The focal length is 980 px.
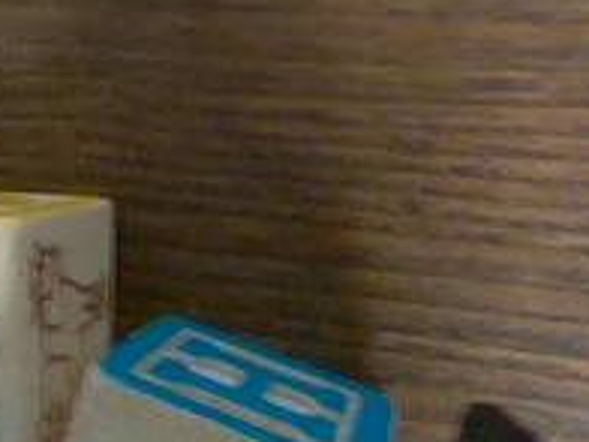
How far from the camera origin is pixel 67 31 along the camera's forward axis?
127 mm

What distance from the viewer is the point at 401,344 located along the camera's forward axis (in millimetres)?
124

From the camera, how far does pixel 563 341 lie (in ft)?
0.397

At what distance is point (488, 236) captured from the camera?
0.121 metres

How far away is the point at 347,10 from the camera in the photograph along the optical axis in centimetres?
12.1

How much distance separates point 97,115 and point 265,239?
28 mm

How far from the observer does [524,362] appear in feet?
0.400

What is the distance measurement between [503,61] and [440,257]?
0.081 ft

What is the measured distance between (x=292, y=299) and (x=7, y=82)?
48mm

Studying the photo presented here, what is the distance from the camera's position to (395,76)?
12.1cm

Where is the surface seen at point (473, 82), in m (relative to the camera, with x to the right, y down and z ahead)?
(0.021, -0.017, 0.120)

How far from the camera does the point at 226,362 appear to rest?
0.114 m

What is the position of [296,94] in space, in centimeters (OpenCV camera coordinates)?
(0.0, -1.6, 12.3)

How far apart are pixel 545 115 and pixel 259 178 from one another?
0.035 metres

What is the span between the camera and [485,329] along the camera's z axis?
0.401 ft

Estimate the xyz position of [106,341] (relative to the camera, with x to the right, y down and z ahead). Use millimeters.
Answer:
(-24, 15, 122)
